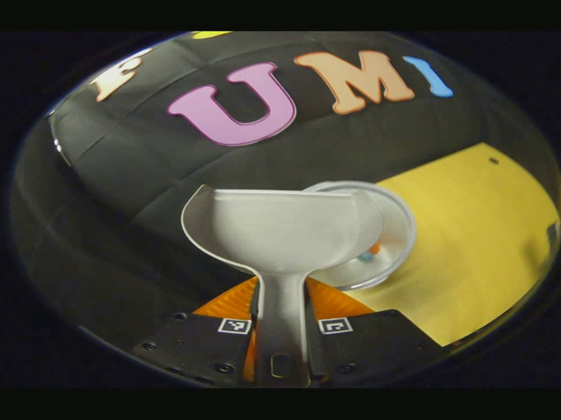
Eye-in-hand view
The range from the camera to the surface at 281,328 is 90 millimeters.
The real-world distance between the surface at 192,321 and the surface at 281,328 is approximately 53 millimeters.
Measured from the camera, the farther of the surface at 230,222 and the surface at 192,321 is the surface at 230,222.
Of the pair the surface at 279,303 and the surface at 227,212, the one farther out is the surface at 227,212.
The surface at 191,231 is at a depth of 150 millimeters.
Measured in 3D, the distance from the surface at 227,212 to the surface at 230,222 is 14 millimeters.
